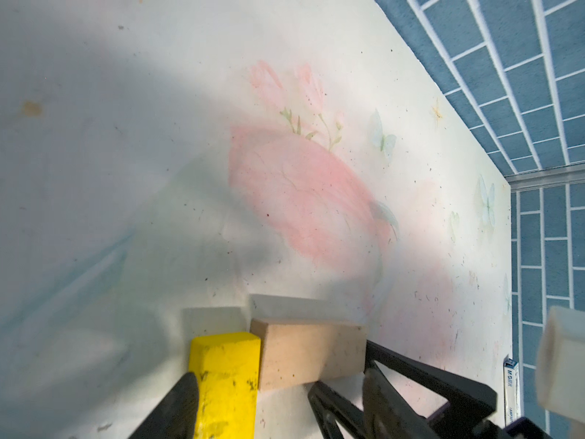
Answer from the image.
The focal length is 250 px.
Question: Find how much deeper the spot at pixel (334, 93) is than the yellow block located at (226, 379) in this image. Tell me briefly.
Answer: By about 8.6 centimetres.

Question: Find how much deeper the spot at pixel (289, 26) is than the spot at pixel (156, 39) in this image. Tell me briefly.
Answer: By about 5.5 centimetres.

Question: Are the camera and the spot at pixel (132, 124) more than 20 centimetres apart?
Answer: no

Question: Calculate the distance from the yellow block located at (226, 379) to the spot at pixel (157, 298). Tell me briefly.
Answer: Estimated: 4.5 centimetres.

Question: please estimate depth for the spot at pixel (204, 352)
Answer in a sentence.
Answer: The camera is 9.9 centimetres from the spot at pixel (204, 352).

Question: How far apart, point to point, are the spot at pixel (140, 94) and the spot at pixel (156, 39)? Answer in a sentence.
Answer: The distance is about 2.5 centimetres.

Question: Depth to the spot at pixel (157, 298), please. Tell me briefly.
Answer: Approximately 9.7 centimetres.

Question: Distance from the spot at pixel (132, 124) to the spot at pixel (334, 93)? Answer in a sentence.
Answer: The distance is about 14.1 centimetres.

